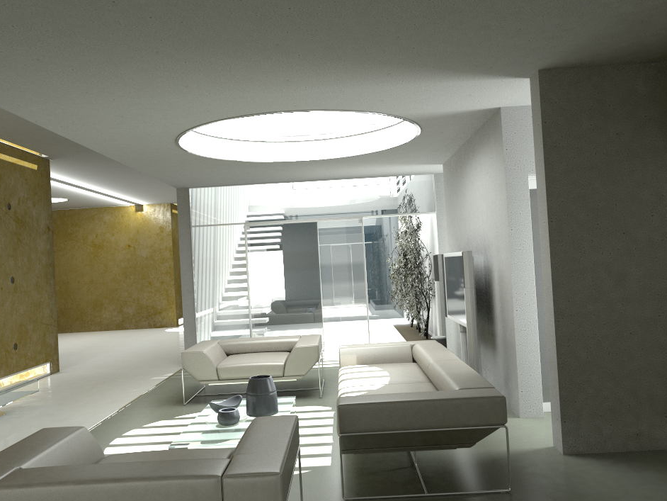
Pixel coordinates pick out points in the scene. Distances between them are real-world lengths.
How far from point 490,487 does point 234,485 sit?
193 cm

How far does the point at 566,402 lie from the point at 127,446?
3487 mm

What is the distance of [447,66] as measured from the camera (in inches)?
167

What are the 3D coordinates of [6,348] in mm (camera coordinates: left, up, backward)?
(4300, -1292, -8221)

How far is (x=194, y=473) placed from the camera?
2.61 metres

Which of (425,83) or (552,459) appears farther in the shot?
(425,83)

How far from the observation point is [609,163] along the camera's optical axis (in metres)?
4.42

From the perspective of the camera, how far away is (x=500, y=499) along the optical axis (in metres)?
3.63

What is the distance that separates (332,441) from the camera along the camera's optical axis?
5.04 metres

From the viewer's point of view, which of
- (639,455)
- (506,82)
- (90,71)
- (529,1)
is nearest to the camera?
(529,1)

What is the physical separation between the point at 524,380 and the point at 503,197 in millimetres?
1605

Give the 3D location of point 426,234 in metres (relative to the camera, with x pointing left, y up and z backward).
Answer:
(-1.57, 0.26, -10.63)

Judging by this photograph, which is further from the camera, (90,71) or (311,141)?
(311,141)

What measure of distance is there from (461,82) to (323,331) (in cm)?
545

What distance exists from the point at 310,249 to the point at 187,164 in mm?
2592

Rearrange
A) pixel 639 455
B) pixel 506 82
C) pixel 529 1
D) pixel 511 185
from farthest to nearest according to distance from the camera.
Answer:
pixel 511 185
pixel 506 82
pixel 639 455
pixel 529 1

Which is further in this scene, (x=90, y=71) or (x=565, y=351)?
(x=565, y=351)

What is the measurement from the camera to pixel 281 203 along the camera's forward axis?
9.48 meters

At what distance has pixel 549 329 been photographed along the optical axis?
4.52m

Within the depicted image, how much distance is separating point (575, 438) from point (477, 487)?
979 mm

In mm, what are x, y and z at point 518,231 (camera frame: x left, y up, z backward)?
(-1606, 166, -5457)

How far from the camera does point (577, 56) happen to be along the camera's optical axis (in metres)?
4.18

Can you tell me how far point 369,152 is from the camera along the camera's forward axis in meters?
7.34
